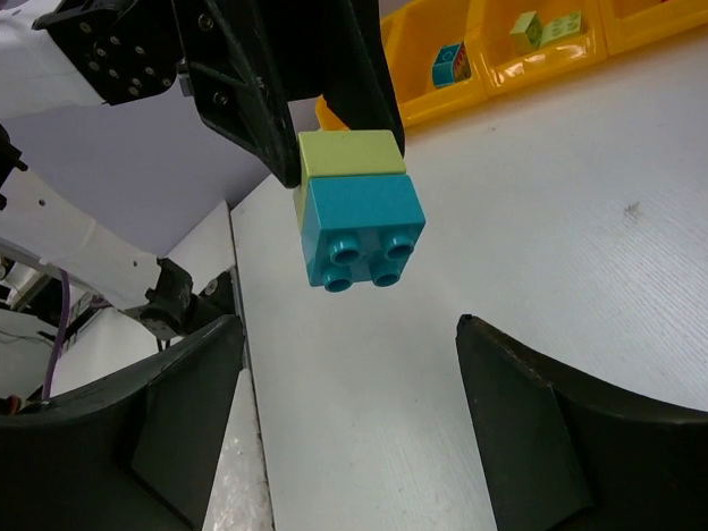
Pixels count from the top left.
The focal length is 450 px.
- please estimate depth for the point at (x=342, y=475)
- 425 millimetres
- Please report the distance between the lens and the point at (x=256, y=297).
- 648 millimetres
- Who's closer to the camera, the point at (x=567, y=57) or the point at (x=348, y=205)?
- The point at (x=348, y=205)
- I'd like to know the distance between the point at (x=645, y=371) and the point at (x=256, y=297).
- 481 millimetres
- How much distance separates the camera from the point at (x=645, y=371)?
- 314 millimetres
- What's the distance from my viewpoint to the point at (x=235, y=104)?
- 189 millimetres
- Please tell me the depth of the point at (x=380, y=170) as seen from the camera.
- 139 millimetres
